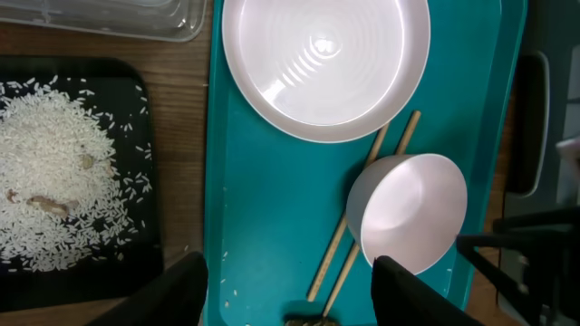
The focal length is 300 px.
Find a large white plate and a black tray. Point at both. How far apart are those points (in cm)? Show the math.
Large white plate: pixel (327, 55), depth ≈ 27.0 cm
Black tray: pixel (107, 279), depth ≈ 26.1 cm
Offset across the image ≈ 28.3 cm
Depth offset = 27.0 − 26.1 = 0.9 cm
Straight-line distance = √(offset across the image² + depth offset²) = √(28.3² + 0.9²) = 28.3 cm
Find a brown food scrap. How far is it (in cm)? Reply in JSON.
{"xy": [39, 202], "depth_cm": 24.2}
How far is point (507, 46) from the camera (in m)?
0.301
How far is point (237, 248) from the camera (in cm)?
28.8
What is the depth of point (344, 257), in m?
0.314
